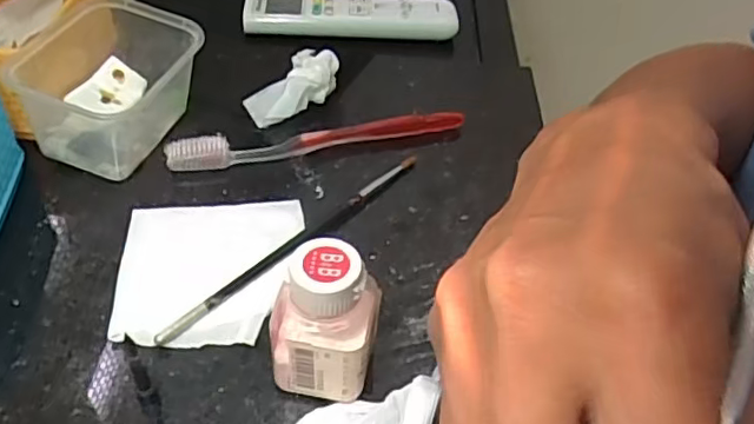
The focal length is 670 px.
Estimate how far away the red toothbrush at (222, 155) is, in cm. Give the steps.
Opposite edges: (165, 157), (461, 125)
True span across the view ≈ 18.8 cm
Span in the image = sqrt((461 - 165)^2 + (157 - 125)^2) = 298 px
Distance = focal length * true span / span in the image = 670 * 18.8 / 298 = 42.3 cm
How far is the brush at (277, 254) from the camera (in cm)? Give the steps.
Opposite edges: (156, 344), (415, 162)
True span across the view ≈ 17.2 cm
Span in the image = sqrt((415 - 156)^2 + (344 - 162)^2) = 317 px
Distance = focal length * true span / span in the image = 670 * 17.2 / 317 = 36.4 cm
